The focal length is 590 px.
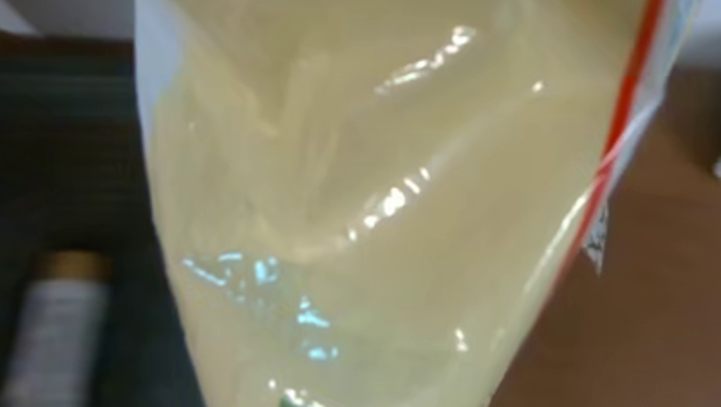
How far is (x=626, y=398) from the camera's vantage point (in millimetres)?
505

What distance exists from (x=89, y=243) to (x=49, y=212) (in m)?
0.043

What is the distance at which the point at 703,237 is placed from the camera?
54.9 cm

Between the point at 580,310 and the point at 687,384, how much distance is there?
0.109 meters

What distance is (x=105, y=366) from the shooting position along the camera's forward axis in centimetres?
51.3

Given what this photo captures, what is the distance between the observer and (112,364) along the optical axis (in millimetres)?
513

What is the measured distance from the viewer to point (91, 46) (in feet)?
2.263

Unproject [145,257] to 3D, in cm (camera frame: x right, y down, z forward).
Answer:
(-19.1, 4.8, 54.2)

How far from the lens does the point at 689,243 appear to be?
21.58 inches

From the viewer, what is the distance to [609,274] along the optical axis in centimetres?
54.5

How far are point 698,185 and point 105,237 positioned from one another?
22.59 inches

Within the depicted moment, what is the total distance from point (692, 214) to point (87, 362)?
0.571 meters

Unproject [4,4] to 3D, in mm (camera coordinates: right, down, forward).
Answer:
(-387, -218, 655)

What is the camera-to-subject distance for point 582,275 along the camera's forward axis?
0.547m

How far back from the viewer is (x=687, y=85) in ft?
2.002

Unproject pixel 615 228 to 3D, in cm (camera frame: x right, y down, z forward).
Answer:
(25.1, 2.5, 56.1)

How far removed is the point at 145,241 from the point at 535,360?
36.7 cm
